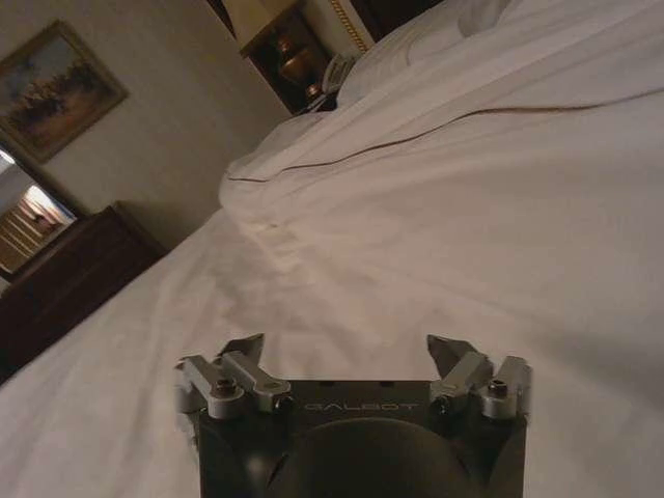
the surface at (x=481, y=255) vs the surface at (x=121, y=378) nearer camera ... surface at (x=481, y=255)
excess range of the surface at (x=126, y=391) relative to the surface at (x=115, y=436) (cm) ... 9.1
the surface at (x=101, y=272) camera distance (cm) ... 266.4
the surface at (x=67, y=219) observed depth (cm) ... 291.2
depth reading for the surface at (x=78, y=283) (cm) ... 262.4
